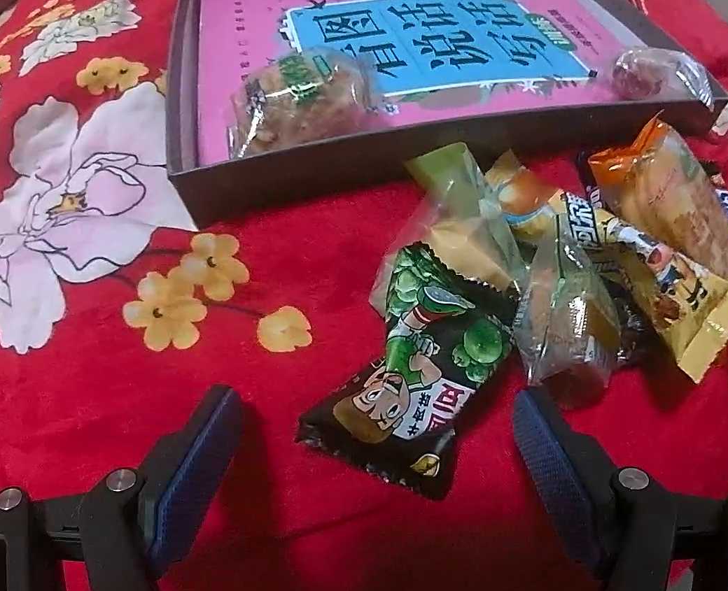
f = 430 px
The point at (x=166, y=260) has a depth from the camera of 0.14 m.
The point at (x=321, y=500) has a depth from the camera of 0.12 m.
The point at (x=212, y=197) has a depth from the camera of 0.14 m.
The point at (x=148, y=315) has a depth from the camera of 0.13 m.
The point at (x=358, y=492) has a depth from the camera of 0.12 m.
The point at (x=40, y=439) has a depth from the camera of 0.12 m.
